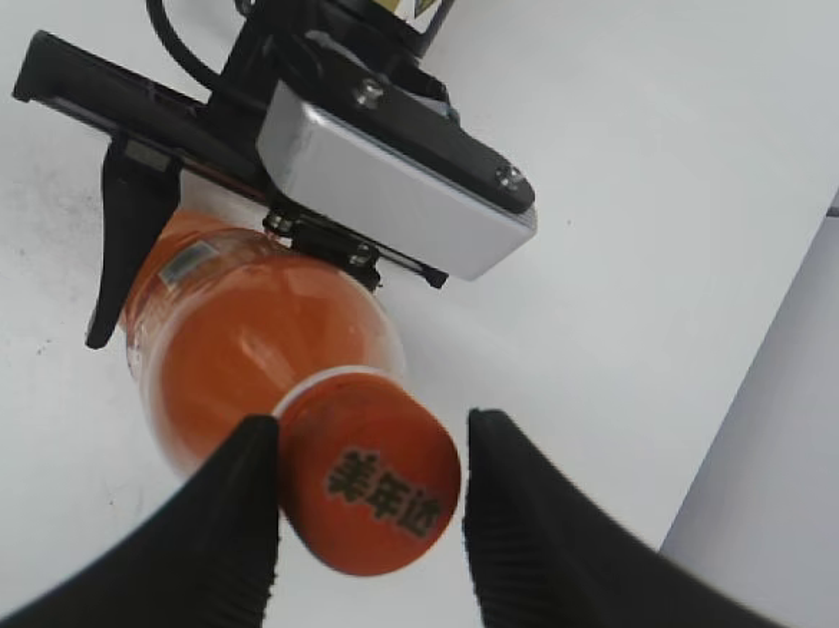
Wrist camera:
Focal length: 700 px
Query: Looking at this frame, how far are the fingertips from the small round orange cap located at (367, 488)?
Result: The small round orange cap located at (367, 488) is located 0.6 inches from the end effector's fingertips.
